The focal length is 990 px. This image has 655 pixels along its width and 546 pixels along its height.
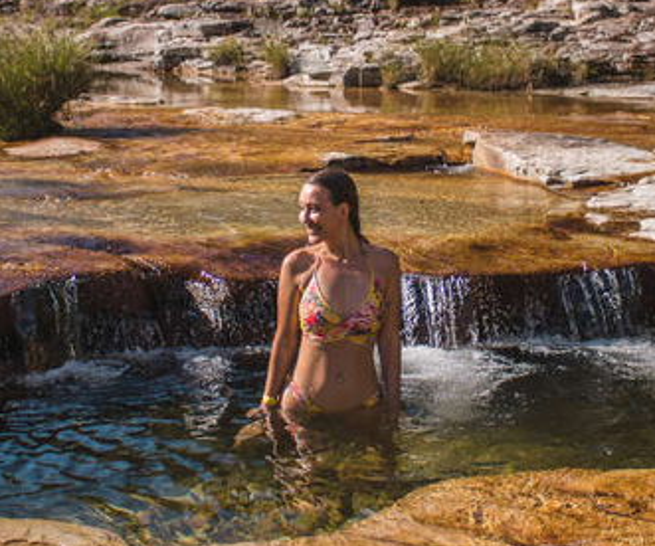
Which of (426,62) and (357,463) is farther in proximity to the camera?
(426,62)

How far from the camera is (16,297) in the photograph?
4.16m

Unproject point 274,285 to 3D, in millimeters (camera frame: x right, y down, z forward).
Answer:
(-245, 57, 4589)

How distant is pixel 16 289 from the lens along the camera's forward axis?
417cm

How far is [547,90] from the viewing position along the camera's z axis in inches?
556

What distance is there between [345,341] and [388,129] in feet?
19.2

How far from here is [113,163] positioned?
754cm

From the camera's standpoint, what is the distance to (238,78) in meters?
17.1

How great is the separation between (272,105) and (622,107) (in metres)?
4.25

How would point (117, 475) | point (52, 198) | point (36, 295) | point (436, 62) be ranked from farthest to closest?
point (436, 62)
point (52, 198)
point (36, 295)
point (117, 475)

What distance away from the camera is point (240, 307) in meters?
4.57

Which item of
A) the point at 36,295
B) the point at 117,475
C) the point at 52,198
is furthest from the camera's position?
the point at 52,198

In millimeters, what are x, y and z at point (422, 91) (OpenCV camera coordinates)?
(1393, -2656, 14301)

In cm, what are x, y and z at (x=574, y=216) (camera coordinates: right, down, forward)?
(145, -33, 571)

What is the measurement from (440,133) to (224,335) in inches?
199

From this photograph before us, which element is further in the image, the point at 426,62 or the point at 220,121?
the point at 426,62

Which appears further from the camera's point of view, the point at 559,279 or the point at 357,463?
the point at 559,279

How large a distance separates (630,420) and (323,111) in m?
7.70

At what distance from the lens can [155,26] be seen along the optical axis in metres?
20.0

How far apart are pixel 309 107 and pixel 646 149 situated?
5.01 metres

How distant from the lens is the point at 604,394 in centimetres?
404

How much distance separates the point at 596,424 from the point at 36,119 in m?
6.53

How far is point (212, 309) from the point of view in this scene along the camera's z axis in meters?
4.57
